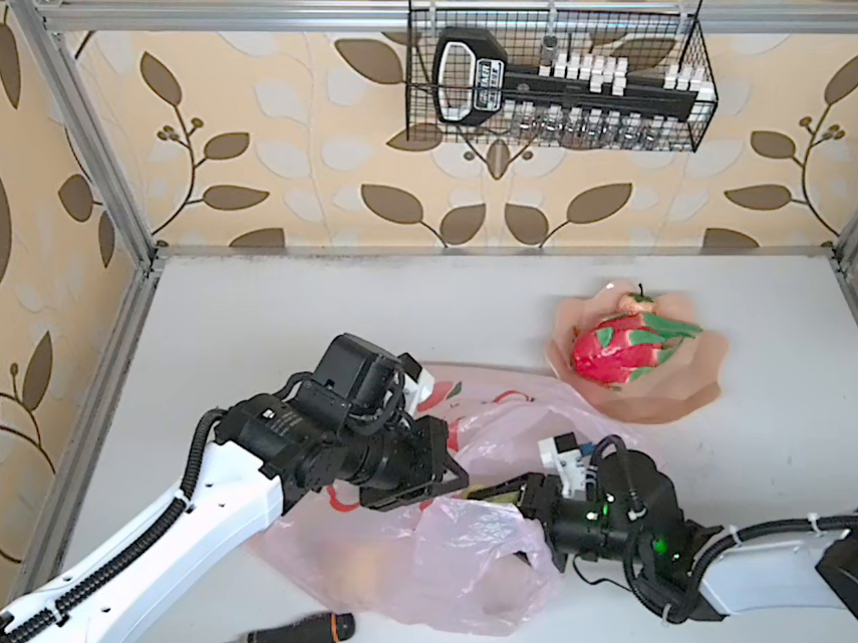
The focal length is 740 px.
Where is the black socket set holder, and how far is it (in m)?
(477, 80), 0.856 m
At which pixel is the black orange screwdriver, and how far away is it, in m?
(332, 627), 0.819 m
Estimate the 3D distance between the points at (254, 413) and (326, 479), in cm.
7.8
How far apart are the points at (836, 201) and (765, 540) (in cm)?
77.3
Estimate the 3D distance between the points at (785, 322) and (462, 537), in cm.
70.0
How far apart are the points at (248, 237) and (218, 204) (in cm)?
7.6
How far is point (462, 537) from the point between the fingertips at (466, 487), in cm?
6.5
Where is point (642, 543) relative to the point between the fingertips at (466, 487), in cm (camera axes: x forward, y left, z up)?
-6.2, -16.5, -4.0
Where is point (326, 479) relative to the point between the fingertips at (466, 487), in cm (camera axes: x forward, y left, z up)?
-17.5, 11.4, 4.4
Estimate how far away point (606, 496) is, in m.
0.694
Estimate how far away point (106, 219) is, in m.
1.170
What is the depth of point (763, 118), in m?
1.073
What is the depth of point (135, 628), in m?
0.453
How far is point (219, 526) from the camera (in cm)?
49.4
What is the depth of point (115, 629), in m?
0.435
